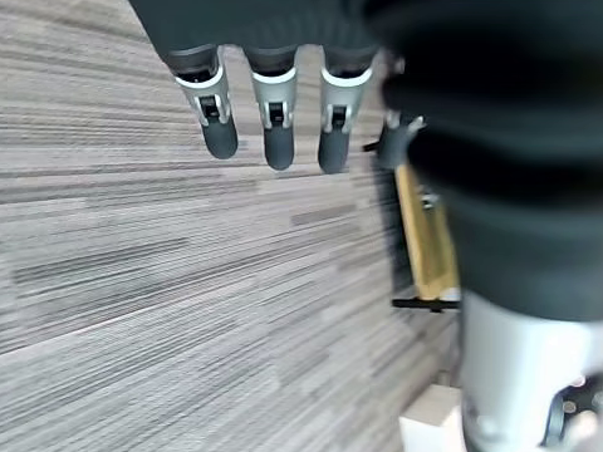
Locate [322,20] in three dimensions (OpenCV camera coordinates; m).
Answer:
(0.004, -0.037, 0.070)

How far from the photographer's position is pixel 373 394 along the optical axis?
1102 millimetres

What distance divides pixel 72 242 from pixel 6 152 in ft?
0.464

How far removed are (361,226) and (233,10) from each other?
1.082 metres

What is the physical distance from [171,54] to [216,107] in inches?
1.96

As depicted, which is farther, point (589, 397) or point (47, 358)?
point (47, 358)

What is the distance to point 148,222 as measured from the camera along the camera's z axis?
68.6cm

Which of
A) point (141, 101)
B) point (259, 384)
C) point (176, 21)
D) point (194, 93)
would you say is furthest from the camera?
point (259, 384)

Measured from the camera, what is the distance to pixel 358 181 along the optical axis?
114.2 cm

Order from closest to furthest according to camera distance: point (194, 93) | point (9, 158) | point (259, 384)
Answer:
point (194, 93), point (9, 158), point (259, 384)

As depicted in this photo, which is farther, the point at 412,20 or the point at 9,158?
the point at 9,158

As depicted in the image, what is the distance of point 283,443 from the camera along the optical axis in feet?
2.808

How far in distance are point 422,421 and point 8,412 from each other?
1021 millimetres

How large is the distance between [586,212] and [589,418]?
83 mm

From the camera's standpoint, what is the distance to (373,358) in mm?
1120

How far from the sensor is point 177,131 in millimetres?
729

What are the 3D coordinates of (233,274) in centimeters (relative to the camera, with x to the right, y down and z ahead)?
(-13.5, 9.9, 80.3)

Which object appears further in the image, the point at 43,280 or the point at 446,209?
the point at 43,280

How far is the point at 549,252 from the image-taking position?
2.44 inches

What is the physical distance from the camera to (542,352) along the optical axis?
0.262 feet

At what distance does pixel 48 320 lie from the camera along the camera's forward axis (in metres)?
0.571

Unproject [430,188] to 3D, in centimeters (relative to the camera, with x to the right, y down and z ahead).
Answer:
(2.5, -0.7, 7.4)

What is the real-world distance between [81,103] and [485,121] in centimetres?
67.8
